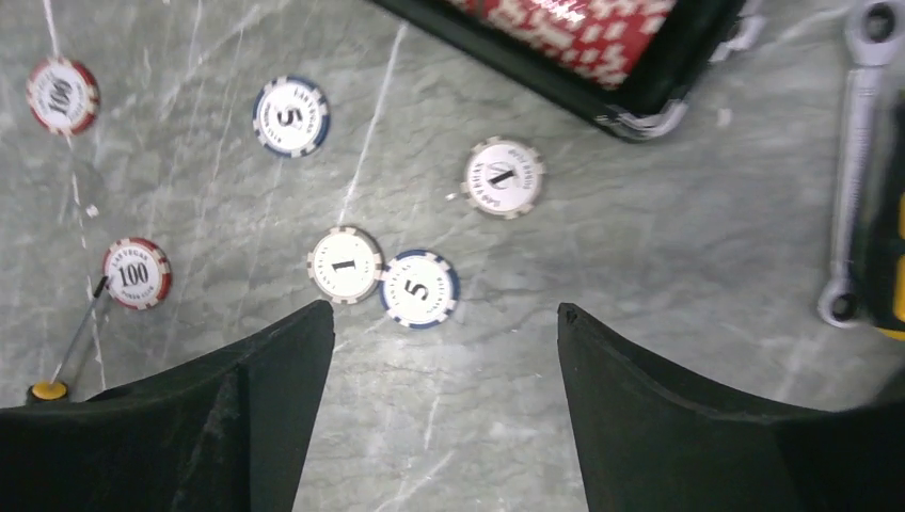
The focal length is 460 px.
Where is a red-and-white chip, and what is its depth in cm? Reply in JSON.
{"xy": [137, 264], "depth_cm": 25.2}
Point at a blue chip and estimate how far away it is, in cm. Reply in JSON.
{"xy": [290, 112], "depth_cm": 23.1}
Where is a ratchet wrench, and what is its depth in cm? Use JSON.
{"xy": [875, 24], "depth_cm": 19.2}
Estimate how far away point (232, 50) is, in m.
0.23
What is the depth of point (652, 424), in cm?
7.5
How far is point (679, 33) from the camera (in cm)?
17.0
